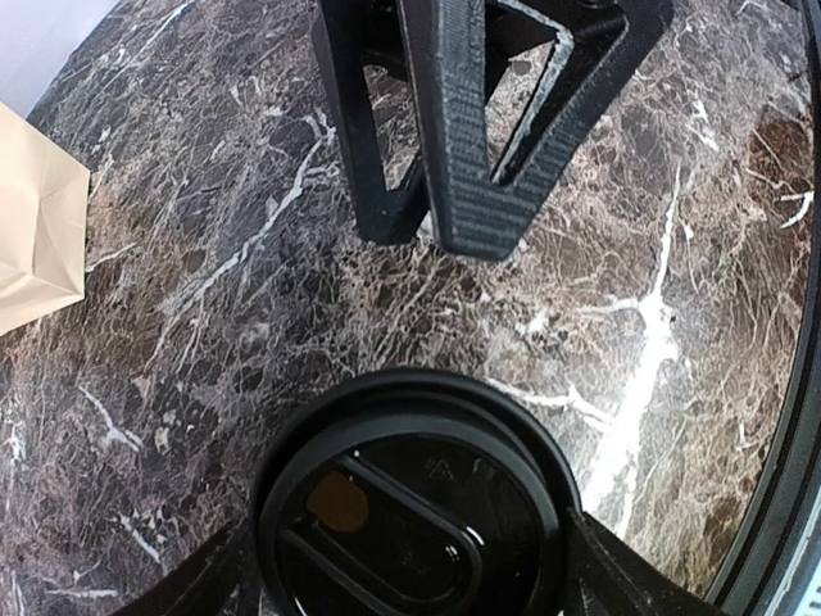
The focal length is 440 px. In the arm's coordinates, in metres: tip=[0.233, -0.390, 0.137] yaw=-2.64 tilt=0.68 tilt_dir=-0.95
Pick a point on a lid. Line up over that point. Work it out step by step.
Lid: at (411, 513)
Spot straight below the gripper: (410, 543)
Gap right in the picture ≈ 0.000 m
Gap up in the picture ≈ 0.009 m
Picture right, in the arm's axes = (cos(yaw), sin(yaw)) = (cos(-2.64), sin(-2.64)) = (-0.877, -0.481)
Picture up, in the arm's axes = (-sin(yaw), cos(yaw)) = (0.481, -0.877)
Move = gap right × picture right + gap up × picture up = 0.000 × (-0.877, -0.481) + 0.009 × (0.481, -0.877) = (0.004, -0.008) m
Target = tip + move = (0.233, -0.390) + (0.004, -0.008) = (0.237, -0.398) m
Length of the move = √(0.004² + (-0.008)²) = 0.009 m
Lined up before moving (within 0.02 m)? 0.009 < 0.02, so yes
